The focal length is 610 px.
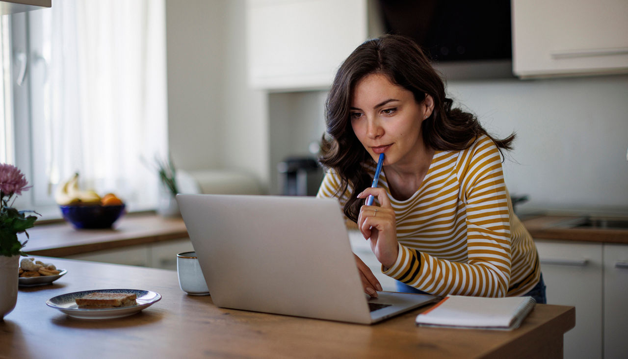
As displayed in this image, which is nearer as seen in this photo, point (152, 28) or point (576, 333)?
point (576, 333)

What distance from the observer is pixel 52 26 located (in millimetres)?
2688

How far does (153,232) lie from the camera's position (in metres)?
2.41

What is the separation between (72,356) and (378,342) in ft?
1.38

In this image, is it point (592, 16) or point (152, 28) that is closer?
point (592, 16)

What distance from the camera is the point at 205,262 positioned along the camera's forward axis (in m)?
1.10

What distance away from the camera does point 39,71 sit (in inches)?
105

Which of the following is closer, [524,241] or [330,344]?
[330,344]

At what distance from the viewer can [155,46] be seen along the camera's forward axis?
3100 mm

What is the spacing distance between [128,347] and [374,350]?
0.35 metres

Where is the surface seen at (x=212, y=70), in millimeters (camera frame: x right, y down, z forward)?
(-558, -599, 3361)

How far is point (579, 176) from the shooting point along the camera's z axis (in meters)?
2.67

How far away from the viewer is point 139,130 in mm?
3076

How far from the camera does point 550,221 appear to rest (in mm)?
2404

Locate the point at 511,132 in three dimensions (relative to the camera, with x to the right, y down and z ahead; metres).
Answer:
(0.91, -0.22, 2.82)

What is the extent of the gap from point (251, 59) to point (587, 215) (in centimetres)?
173

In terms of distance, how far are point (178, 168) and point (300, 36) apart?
2.99 feet

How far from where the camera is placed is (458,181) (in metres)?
1.36

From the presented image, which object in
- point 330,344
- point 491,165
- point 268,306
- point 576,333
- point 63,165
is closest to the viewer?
point 330,344

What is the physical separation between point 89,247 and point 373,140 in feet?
3.98

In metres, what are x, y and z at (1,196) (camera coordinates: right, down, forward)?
(-0.53, 0.03, 1.05)

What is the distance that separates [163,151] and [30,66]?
727mm

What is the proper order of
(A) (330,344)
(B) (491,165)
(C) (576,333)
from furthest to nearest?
(C) (576,333)
(B) (491,165)
(A) (330,344)
